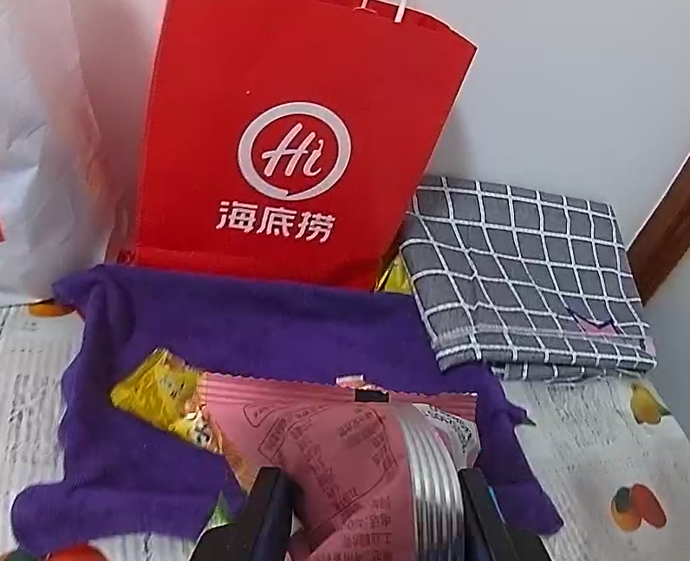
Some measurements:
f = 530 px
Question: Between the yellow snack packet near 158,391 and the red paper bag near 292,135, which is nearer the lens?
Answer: the yellow snack packet

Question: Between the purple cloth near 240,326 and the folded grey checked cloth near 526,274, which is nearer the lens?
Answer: the purple cloth

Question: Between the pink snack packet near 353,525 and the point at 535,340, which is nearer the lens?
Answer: the pink snack packet near 353,525

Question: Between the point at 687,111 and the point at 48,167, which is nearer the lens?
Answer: the point at 48,167

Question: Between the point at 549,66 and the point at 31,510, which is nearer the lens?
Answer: the point at 31,510

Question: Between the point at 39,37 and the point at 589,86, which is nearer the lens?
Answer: the point at 39,37

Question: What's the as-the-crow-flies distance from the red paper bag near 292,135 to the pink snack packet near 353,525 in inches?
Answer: about 13.2 inches

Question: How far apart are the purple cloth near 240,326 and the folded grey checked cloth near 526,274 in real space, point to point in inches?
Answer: about 12.3 inches

